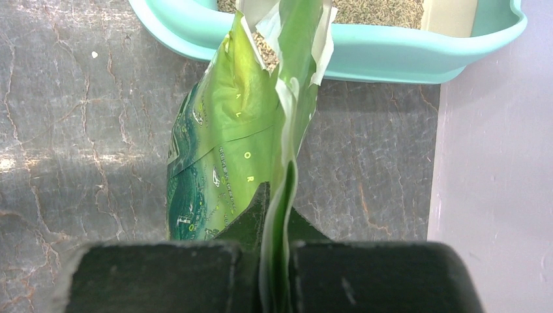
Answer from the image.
I'm trying to figure out if the spot at column 51, row 40 or the spot at column 151, row 258 is closer to the camera. Which? Answer: the spot at column 151, row 258
How far is the spot at column 111, row 171 from where the picture was taken? Answer: 34.9cm
What is the Euclidean distance between the spot at column 111, row 171 and the spot at column 236, row 102? Answer: 25.9cm
Estimate the true distance between the spot at column 98, row 130 and the spot at column 317, row 132. Answer: 30.0cm
how far away is the spot at column 151, row 258 from the spot at column 51, row 40 Answer: 39.6cm
